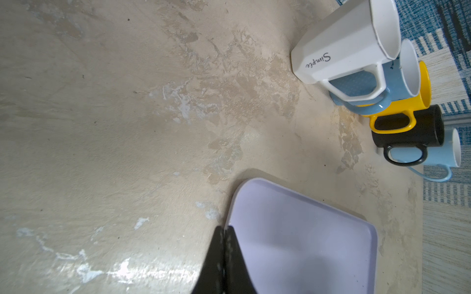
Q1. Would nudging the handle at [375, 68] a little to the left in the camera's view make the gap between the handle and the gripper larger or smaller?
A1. smaller

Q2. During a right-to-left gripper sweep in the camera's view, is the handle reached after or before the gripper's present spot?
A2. before

